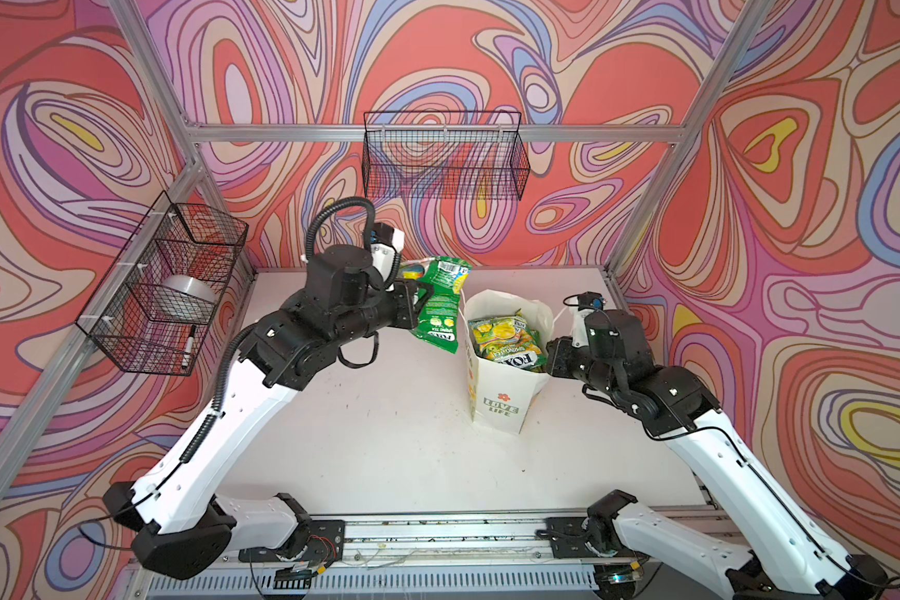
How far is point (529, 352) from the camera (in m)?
0.790
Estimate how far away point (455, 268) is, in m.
0.602
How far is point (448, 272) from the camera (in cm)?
60.2
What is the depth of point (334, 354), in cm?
44.5
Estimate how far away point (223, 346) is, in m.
1.099
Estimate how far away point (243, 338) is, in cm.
42.3
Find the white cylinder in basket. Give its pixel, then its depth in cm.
(181, 292), 70.2 cm
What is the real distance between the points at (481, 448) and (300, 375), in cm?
60.2
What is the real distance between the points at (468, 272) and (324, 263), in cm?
26.3
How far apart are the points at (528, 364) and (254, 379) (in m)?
0.554
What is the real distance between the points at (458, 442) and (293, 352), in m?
0.591
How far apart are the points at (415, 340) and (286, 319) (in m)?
0.254
